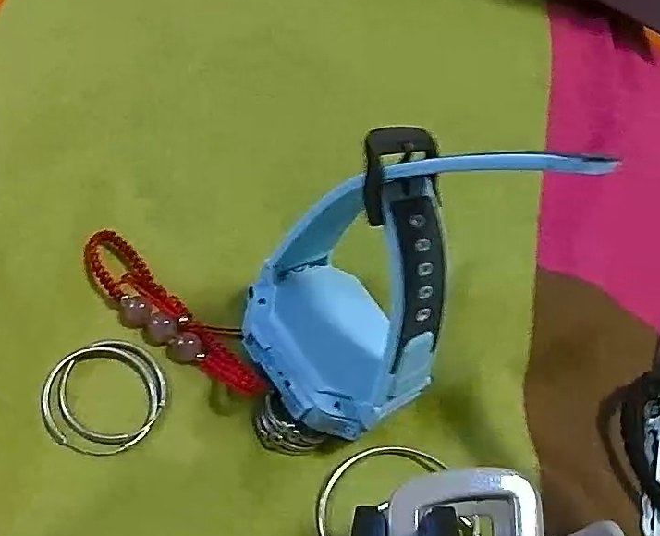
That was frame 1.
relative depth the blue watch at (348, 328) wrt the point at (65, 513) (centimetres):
4
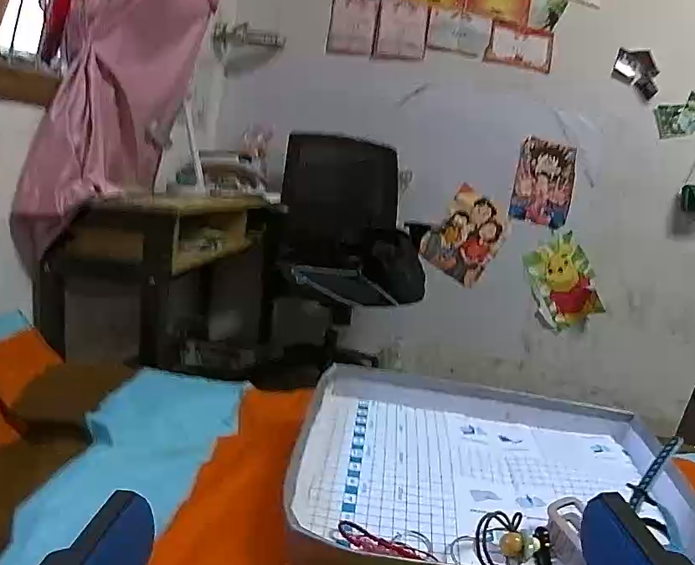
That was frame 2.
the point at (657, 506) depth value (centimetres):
38
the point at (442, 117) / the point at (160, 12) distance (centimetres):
121
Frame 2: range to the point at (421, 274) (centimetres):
174
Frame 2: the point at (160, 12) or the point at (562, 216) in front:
point at (160, 12)
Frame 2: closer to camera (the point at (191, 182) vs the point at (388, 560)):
point at (388, 560)
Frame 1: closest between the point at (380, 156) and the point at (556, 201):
point at (380, 156)
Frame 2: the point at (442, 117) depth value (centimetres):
207
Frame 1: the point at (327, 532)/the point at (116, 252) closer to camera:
point at (327, 532)
